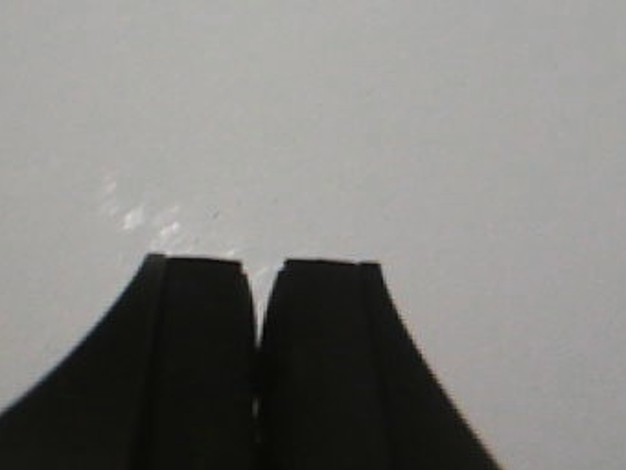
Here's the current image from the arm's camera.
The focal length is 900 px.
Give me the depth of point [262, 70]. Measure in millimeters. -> 511
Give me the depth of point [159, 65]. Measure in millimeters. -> 516
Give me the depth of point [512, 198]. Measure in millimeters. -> 448
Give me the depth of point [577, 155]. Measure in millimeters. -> 463
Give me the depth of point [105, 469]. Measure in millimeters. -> 76
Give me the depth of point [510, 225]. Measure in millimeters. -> 437
